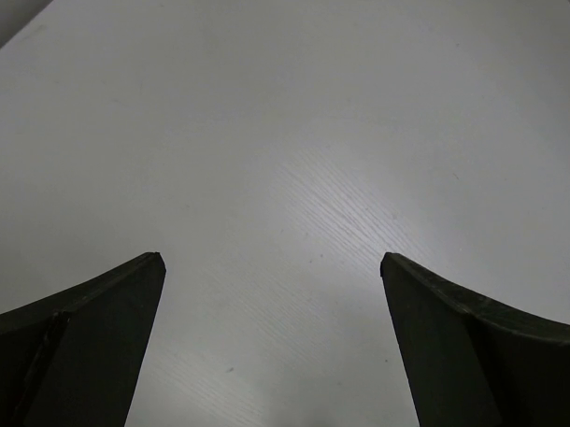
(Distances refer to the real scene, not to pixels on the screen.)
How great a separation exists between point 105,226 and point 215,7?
0.228 m

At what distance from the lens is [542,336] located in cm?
6.2

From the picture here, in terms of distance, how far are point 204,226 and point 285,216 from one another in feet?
0.257

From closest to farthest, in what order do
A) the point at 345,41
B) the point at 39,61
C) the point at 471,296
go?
the point at 471,296 → the point at 39,61 → the point at 345,41

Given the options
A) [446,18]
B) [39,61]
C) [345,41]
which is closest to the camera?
[39,61]

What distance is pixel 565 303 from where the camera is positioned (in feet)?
1.447

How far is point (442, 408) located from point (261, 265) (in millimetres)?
266

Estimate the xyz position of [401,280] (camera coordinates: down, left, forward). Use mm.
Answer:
(24, -41, 128)

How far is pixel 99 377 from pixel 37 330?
0.104 ft

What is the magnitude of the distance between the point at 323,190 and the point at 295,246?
0.063m

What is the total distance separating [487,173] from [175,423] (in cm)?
41.9

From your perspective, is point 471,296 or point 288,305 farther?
point 288,305

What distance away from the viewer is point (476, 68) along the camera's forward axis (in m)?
0.414

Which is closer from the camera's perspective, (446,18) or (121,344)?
(121,344)

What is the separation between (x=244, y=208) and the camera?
349 millimetres

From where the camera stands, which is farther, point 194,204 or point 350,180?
point 350,180

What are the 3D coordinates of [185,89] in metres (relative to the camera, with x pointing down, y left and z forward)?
(-0.114, 0.092, 0.338)

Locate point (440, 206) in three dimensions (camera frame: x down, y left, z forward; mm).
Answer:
(-7, -171, 400)

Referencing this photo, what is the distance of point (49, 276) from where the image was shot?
0.309 m

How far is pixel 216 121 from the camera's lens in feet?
1.129

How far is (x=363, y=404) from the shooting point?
376mm

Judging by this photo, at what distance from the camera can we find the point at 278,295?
1.168ft

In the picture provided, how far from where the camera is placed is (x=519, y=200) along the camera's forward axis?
16.77 inches
